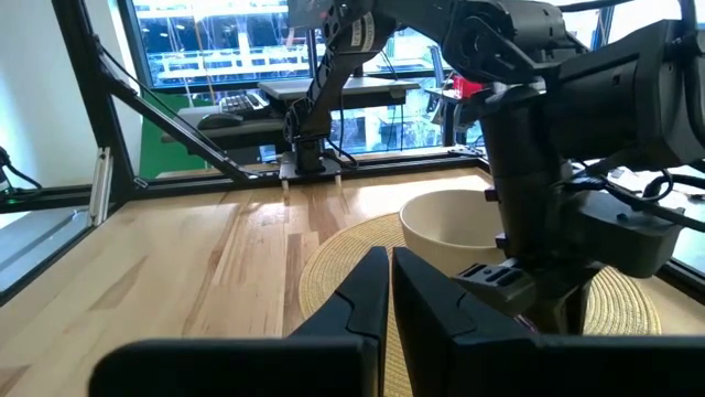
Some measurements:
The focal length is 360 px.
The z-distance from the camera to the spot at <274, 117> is 109.5 cm.
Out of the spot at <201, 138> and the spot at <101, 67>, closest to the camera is the spot at <101, 67>.
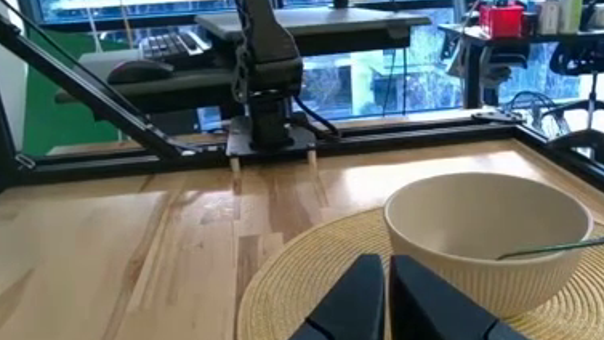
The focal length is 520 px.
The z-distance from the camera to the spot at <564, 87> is 327.8 cm.
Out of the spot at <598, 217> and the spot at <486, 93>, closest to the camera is the spot at <598, 217>.
